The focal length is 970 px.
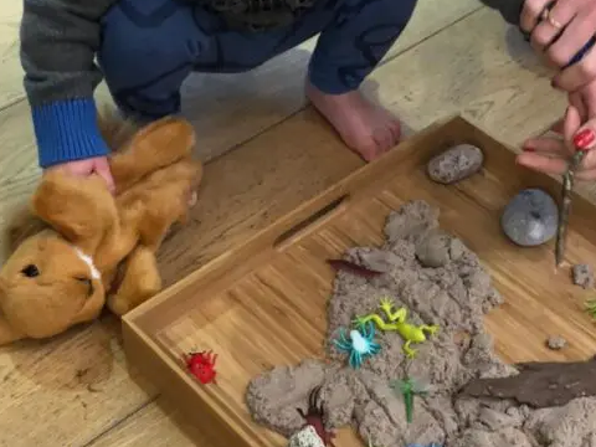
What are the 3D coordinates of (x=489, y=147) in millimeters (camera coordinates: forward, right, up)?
(1097, 218, 86)

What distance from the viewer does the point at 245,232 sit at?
1.08m

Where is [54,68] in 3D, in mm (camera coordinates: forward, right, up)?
(949, -236, 149)

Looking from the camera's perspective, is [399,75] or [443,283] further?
[399,75]

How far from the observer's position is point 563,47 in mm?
942

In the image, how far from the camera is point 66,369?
95 cm

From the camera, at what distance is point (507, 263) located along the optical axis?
1.03 meters

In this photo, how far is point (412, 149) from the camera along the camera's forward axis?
43.1 inches

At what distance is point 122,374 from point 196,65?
353mm

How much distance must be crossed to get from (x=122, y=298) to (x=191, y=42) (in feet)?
0.89

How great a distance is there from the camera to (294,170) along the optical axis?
115 cm

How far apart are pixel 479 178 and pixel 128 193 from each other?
1.31 feet

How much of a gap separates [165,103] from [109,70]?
0.09 meters

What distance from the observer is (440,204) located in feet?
3.55

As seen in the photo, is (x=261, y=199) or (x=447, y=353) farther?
(x=261, y=199)

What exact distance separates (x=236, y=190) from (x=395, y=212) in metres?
0.19

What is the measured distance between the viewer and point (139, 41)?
0.97m

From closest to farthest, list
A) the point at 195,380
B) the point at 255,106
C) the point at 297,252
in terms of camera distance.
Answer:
the point at 195,380, the point at 297,252, the point at 255,106

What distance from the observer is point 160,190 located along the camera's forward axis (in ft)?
3.28

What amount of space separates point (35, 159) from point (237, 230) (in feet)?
0.85

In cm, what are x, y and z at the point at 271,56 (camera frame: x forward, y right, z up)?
(112, -3, 19)

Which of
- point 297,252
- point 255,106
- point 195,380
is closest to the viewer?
point 195,380

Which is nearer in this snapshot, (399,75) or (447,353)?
(447,353)
